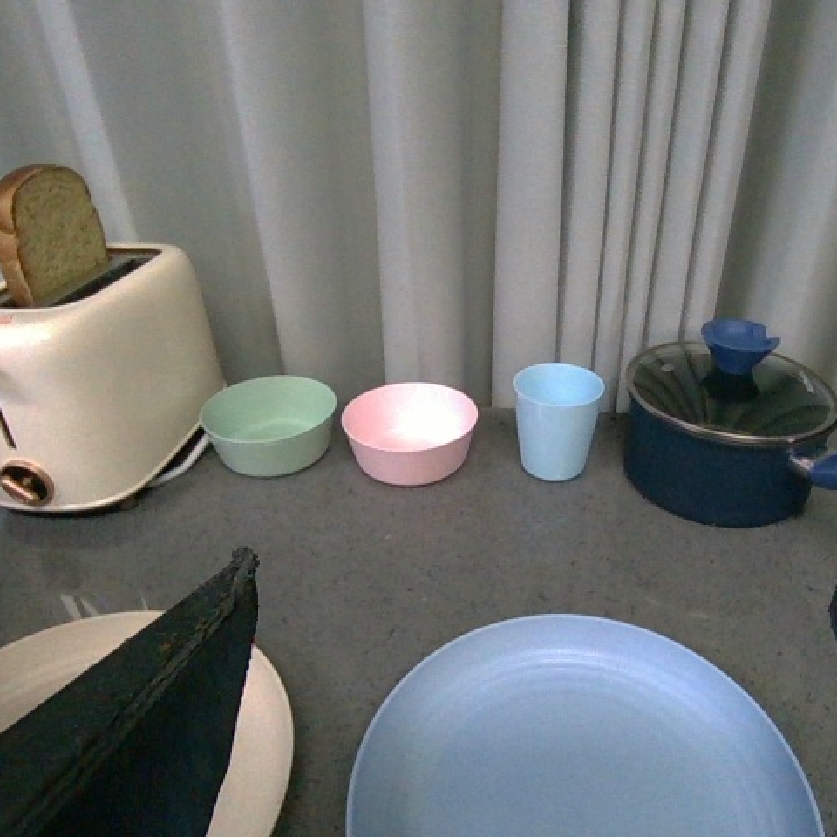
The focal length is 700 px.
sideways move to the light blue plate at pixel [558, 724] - right: 3.3 cm
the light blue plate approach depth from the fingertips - 17.4 cm
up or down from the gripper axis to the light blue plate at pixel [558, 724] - down
